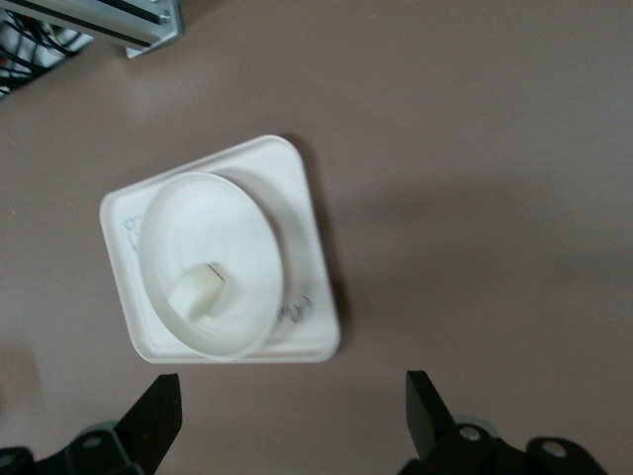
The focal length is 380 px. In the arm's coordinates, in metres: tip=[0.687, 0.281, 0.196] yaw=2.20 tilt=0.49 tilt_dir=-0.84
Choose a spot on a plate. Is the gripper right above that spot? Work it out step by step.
Plate: at (201, 220)
Going straight down, the gripper lands at: (405, 277)
Error right in the image ≈ -0.229 m
Error up in the image ≈ 0.039 m
Image right, in the arm's axes = (cos(yaw), sin(yaw)) = (cos(2.20), sin(2.20)) = (-0.589, 0.808)
Image up, in the arm's axes = (-sin(yaw), cos(yaw)) = (-0.808, -0.589)
Move = error right * image right + error up * image up = -0.229 * (-0.589, 0.808) + 0.039 * (-0.808, -0.589) = (0.103, -0.208) m
New position = tip + move = (0.687, 0.281) + (0.103, -0.208) = (0.790, 0.073) m
Distance to move = sqrt(0.103^2 + (-0.208)^2) = 0.232 m
Lined up (within 0.02 m)? 0.232 >= 0.02, so no
